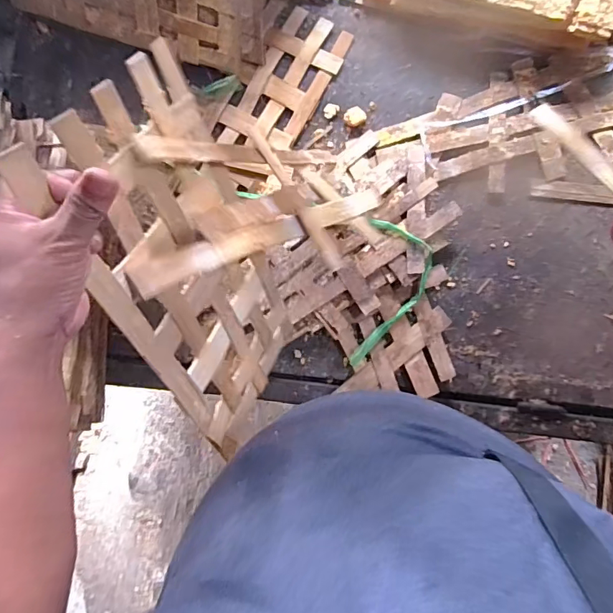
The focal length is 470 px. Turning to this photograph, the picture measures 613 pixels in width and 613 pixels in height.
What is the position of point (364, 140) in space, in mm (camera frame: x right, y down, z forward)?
(111, -299, 822)

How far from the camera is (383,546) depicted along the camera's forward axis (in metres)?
0.261

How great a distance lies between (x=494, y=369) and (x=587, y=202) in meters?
0.329

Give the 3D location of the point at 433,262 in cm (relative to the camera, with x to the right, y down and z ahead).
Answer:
(22.3, -7.8, 77.8)

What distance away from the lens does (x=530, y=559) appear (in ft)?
0.747

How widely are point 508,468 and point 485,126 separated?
661mm

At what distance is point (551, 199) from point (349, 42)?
1.515ft

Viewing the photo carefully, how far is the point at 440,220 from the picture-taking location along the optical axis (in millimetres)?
749

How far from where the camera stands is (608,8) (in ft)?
2.195

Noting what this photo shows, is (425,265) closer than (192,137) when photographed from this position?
No

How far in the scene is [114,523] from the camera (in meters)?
1.724

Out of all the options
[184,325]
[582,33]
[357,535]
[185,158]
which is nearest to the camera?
[357,535]

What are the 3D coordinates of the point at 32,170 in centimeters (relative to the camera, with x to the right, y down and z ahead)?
(-19.2, -10.1, 37.3)

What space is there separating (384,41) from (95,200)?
70.4cm

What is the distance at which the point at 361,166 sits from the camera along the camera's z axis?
813 mm

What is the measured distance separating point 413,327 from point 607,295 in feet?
1.083

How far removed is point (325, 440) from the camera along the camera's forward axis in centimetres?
38.8

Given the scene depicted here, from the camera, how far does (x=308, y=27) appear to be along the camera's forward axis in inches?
33.69

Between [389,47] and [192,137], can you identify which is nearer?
[192,137]

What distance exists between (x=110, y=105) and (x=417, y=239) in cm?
48.4

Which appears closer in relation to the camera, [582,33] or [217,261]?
[217,261]

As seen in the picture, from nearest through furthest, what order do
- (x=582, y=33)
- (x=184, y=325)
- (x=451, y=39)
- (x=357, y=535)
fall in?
(x=357, y=535) < (x=184, y=325) < (x=582, y=33) < (x=451, y=39)

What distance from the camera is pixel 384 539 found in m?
0.266
